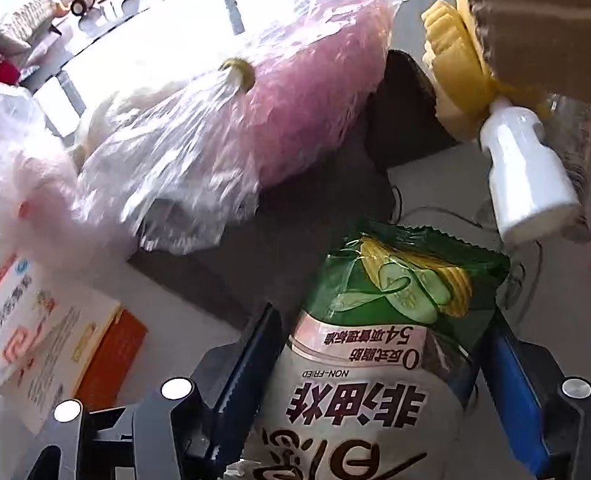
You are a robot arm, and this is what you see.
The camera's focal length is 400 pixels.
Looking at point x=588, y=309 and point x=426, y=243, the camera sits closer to point x=426, y=243.
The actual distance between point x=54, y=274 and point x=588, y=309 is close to 241 millimetres.
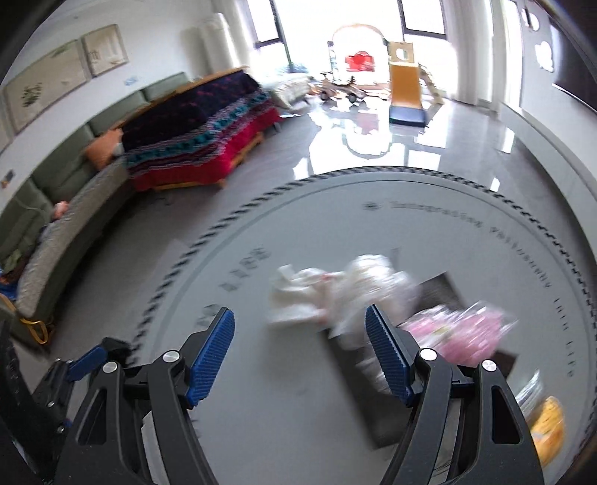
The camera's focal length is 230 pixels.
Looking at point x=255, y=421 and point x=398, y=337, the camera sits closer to point x=398, y=337.
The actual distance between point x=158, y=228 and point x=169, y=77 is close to 2353 millimetres.
